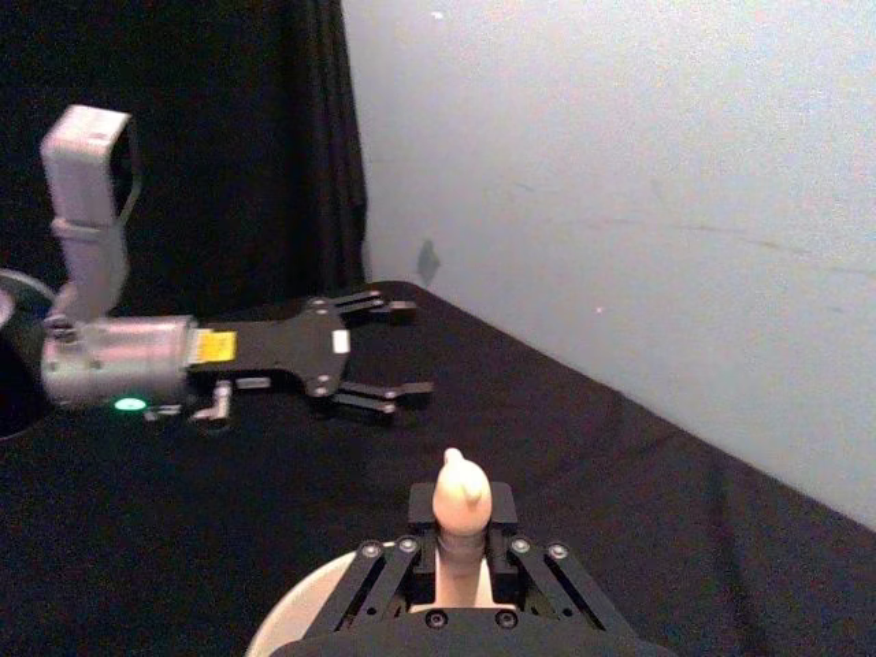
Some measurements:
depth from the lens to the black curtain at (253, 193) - 36.4 inches
